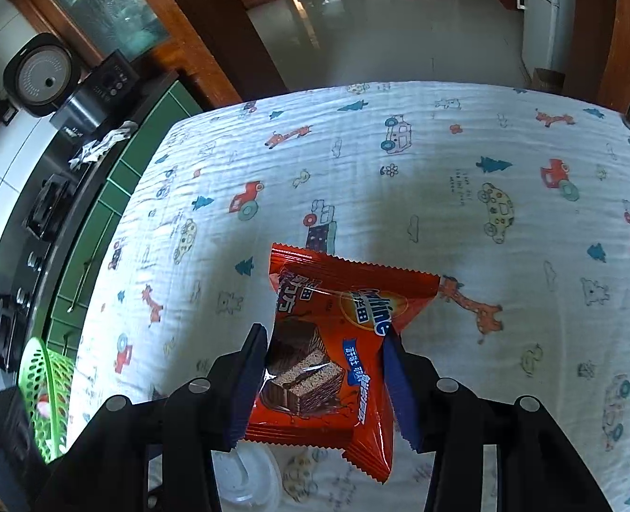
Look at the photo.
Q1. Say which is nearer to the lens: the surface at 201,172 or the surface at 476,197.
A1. the surface at 476,197

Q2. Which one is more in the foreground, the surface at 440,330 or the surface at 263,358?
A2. The surface at 263,358, it seems.

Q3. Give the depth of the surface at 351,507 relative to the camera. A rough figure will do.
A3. The camera is 134 mm from the surface at 351,507.

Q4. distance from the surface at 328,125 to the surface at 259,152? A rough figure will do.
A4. 78 mm

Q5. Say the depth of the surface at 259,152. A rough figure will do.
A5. Looks like 293 mm.

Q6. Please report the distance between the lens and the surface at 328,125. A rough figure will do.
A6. Somewhere near 275 mm.

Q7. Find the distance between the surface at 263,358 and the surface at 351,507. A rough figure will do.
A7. Around 131 mm, point to point.

